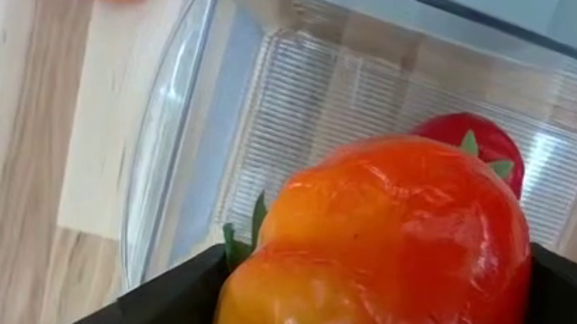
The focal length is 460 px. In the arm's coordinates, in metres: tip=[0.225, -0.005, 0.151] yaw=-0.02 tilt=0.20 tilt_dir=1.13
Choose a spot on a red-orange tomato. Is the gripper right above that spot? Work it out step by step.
Red-orange tomato: pixel (372, 299)
Spot straight below the gripper: (373, 268)
Gap right in the picture ≈ -0.006 m
Gap up in the picture ≈ 0.006 m, ignoring height (the point only appears below the landing spot because of the viewpoint)
Picture right, in the arm's axes = (cos(yaw), sin(yaw)) = (cos(-0.02), sin(-0.02)) = (1.000, -0.020)
Picture up, in the arm's axes = (-sin(yaw), cos(yaw)) = (0.020, 1.000)
Move = gap right × picture right + gap up × picture up = -0.006 × (1.000, -0.020) + 0.006 × (0.020, 1.000) = (-0.006, 0.006) m
New position = tip + move = (0.225, -0.005) + (-0.006, 0.006) = (0.219, 0.001) m
Length of the move = √((-0.006)² + 0.006²) = 0.008 m
Lined up (within 0.02 m)? 0.008 < 0.02, so yes
